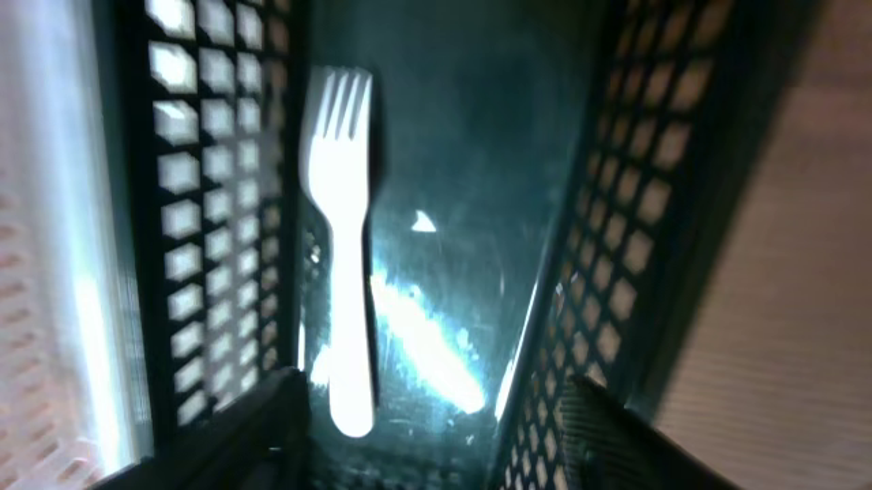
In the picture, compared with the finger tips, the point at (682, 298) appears higher.
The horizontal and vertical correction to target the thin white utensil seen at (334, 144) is 37 millimeters to the left and 36 millimeters up.
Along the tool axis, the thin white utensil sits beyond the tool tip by 92 millimeters.
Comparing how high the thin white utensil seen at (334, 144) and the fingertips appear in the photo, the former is higher.
